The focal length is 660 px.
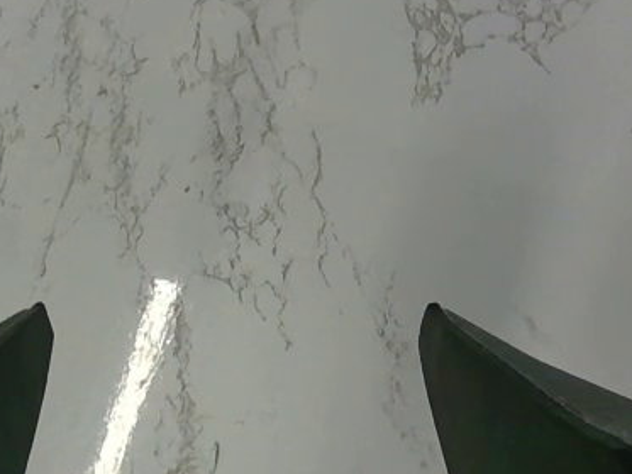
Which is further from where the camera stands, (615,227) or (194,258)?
(194,258)

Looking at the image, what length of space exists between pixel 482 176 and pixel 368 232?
0.175 ft

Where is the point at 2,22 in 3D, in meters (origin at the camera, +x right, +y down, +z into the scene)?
(-0.163, -0.112, 0.327)

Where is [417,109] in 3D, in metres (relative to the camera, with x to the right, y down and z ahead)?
(0.044, -0.056, 0.297)

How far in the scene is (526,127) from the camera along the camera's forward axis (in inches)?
11.44

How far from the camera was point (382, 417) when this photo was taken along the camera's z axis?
29.1 centimetres

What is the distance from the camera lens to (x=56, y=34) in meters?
0.323

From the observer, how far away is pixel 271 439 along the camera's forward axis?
29.6cm

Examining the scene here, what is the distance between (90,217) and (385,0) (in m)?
0.171

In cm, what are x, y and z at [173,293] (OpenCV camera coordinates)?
(-6.7, 2.7, 30.6)

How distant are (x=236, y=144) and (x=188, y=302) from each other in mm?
77

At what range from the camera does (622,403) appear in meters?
0.097

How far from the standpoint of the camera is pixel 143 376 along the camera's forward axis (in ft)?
1.002

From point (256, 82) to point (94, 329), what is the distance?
14.1 cm

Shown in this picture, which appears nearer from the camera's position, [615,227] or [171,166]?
[615,227]

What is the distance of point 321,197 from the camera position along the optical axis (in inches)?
11.81

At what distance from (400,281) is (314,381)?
58mm

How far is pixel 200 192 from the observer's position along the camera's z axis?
307 mm

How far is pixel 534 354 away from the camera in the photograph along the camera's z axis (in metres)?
0.285

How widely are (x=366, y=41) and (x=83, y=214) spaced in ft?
0.514

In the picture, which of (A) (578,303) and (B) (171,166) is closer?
(A) (578,303)
